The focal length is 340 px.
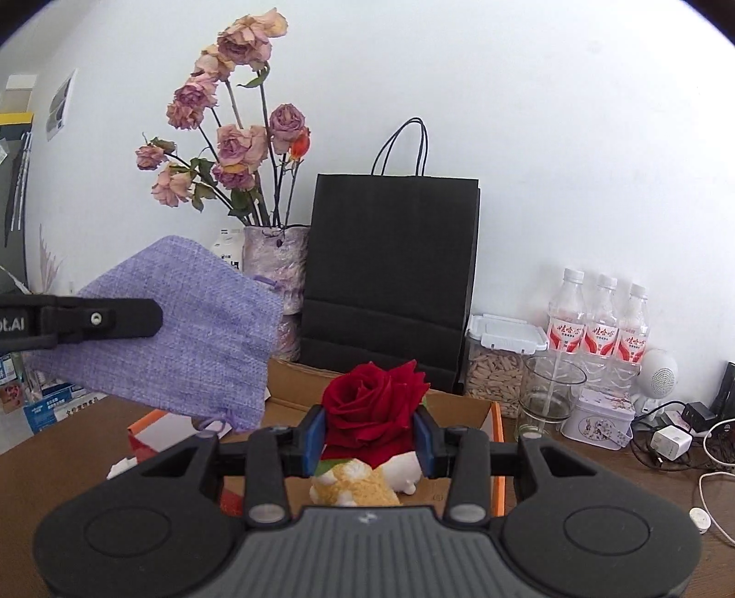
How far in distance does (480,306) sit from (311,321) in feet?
0.936

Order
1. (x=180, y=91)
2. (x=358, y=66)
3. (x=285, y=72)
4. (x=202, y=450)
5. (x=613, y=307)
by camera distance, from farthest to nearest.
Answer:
(x=285, y=72), (x=358, y=66), (x=613, y=307), (x=180, y=91), (x=202, y=450)

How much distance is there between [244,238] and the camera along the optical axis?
0.600 metres

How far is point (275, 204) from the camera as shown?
0.501 metres

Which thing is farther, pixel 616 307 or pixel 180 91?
pixel 616 307

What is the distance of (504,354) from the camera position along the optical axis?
452mm

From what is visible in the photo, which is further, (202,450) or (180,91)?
(180,91)

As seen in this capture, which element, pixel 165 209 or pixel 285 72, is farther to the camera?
pixel 165 209

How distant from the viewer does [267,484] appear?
6.6 centimetres

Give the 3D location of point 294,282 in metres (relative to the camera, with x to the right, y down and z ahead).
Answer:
(-0.125, -0.083, 0.560)

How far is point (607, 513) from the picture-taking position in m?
0.047

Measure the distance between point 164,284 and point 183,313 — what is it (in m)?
0.020

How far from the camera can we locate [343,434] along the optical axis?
0.133 m

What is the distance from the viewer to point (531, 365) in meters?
0.431

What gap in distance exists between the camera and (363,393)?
0.137 metres

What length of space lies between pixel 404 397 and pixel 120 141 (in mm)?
1269

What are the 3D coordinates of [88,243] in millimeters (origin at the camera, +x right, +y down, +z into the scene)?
(-1116, -353, 980)

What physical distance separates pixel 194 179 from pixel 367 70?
1.239 ft

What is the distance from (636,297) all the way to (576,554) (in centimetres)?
55.8

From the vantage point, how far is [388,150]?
0.528m

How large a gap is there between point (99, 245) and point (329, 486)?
126.9 centimetres

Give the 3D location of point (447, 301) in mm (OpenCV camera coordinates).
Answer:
(106, -42, 455)

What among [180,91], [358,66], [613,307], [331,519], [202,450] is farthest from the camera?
[358,66]
